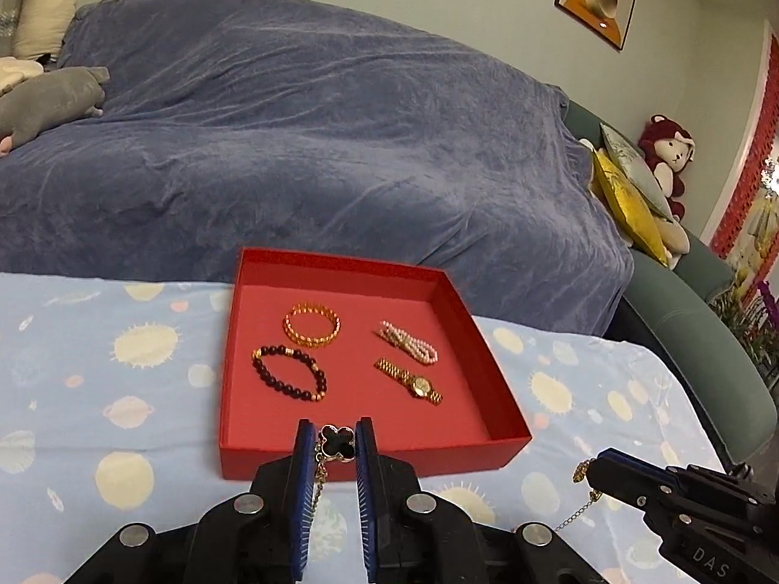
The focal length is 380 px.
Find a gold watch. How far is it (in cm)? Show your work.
Position in the image: (419, 385)
Endpoints: (381, 358), (440, 402)
Size in the image = sqrt((440 - 381)**2 + (402 - 358)**2) = 74 px
Physical size ~ 7.2 cm
Depth = focal length * physical size / size in the image = 380 * 7.2 / 74 = 37.0 cm
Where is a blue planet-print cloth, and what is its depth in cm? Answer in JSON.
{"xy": [69, 420], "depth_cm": 23.7}
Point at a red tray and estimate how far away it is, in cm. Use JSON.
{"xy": [476, 431], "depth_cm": 32.8}
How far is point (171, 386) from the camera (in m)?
0.292
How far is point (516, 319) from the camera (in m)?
0.955
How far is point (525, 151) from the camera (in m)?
1.120
